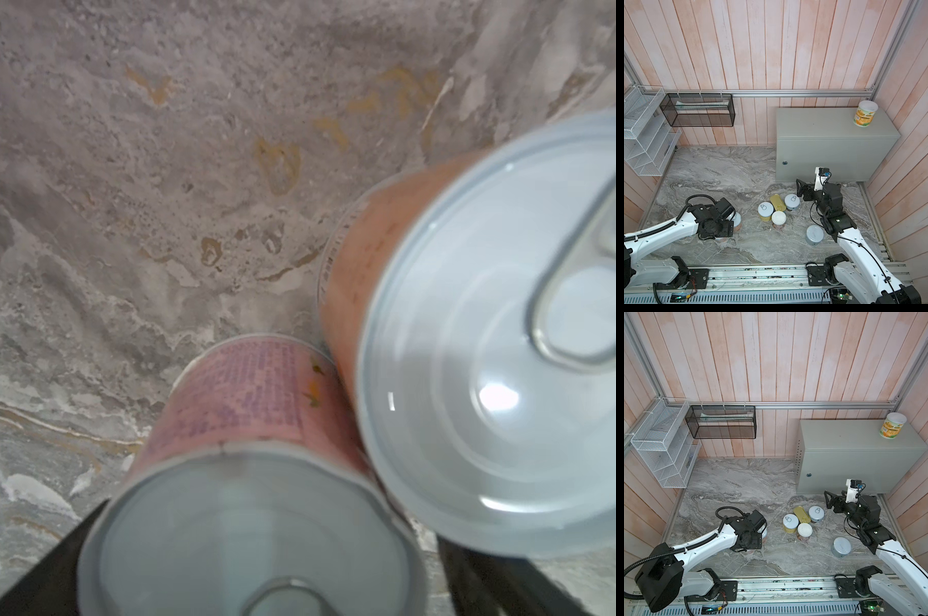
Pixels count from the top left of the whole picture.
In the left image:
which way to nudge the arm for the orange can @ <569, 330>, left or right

My answer: right.

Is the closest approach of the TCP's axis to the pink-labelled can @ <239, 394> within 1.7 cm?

No.

